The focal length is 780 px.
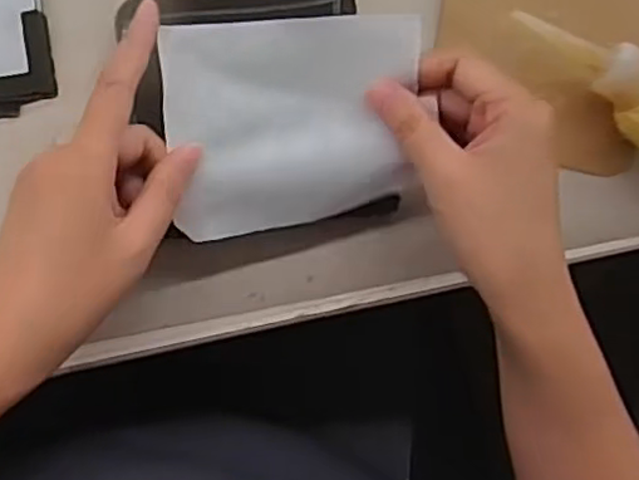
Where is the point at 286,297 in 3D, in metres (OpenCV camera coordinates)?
(-0.019, 0.030, 0.425)

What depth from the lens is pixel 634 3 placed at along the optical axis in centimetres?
47.9

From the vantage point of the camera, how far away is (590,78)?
0.459 metres

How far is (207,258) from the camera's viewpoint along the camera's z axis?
0.412 meters

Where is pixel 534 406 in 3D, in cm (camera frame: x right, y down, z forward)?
(10.0, 7.9, 39.6)

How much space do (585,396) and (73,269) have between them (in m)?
0.235

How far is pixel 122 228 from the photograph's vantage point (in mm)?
331

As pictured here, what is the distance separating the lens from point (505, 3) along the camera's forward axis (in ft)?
1.501

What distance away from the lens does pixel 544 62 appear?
0.453m

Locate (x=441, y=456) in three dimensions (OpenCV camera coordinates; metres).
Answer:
(0.092, 0.171, 0.649)

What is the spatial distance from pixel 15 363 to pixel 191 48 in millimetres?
168

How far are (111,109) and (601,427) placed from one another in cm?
26.6

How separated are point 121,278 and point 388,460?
1.098 feet

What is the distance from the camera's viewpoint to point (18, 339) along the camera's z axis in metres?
0.314

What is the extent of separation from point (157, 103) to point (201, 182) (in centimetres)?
4.3

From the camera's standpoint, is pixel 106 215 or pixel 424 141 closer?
pixel 106 215

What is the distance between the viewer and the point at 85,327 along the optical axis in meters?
0.327

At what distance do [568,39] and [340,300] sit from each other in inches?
7.52

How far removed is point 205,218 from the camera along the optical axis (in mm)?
377
